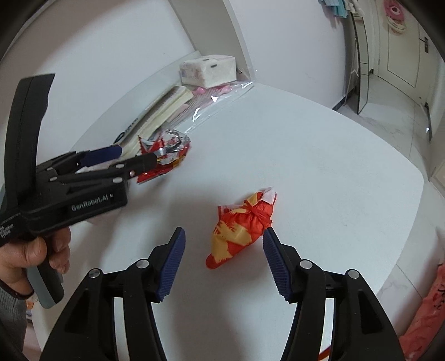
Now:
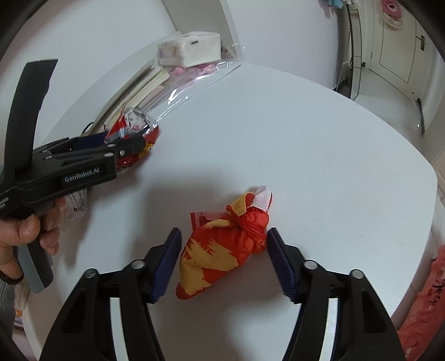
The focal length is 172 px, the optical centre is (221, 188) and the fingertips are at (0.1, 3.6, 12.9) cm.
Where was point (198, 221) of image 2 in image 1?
[223, 212]
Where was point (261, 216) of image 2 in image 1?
[268, 207]
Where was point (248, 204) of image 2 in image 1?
[258, 198]
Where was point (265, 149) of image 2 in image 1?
[274, 160]
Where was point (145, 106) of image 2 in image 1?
[172, 121]
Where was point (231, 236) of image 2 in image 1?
[247, 219]
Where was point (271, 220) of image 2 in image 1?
[274, 211]
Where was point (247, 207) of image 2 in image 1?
[258, 200]
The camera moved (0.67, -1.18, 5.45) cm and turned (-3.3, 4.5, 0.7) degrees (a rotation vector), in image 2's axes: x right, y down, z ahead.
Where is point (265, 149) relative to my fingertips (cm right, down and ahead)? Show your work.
In image 1: (274, 160)
Lens distortion: small
Corrected for the turn = (274, 160) rotated by (3.3, -4.5, -0.7) degrees = (260, 150)
Parallax in x = 260 - 265 = -5 px, too small to triangulate
Depth by eye ≈ 16.5 cm
Right of the camera ≈ 4.4 cm
Down from the camera ≈ -3.9 cm
From the fingertips = (right, down, depth) - fingertips = (4.4, -3.9, 16.5) - (0.1, 3.6, 12.9) = (4.3, -7.5, 3.6) cm
Between the fingers? no
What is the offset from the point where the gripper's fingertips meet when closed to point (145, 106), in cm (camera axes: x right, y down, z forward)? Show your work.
In image 1: (172, 121)
Lens distortion: too large to triangulate
Depth by eye ≈ 26.3 cm
Right of the camera ≈ -13.7 cm
Down from the camera ≈ -14.8 cm
From the fingertips = (right, down, depth) - fingertips = (-13.7, -14.8, 26.3) - (0.1, 3.6, 12.9) = (-13.8, -18.4, 13.4) cm
Between the fingers? no
